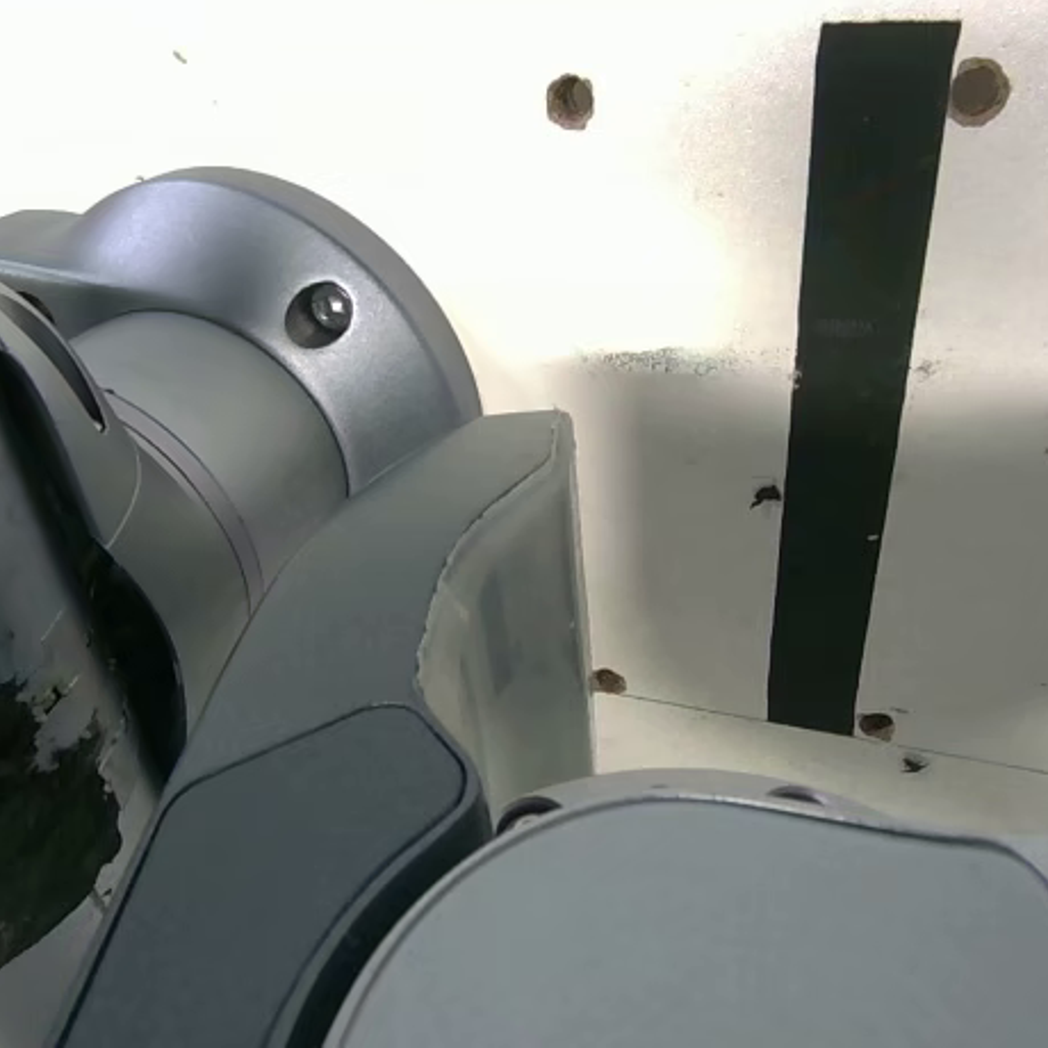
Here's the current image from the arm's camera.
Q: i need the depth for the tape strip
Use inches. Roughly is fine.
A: about 6 inches
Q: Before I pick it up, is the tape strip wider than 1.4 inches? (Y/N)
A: N
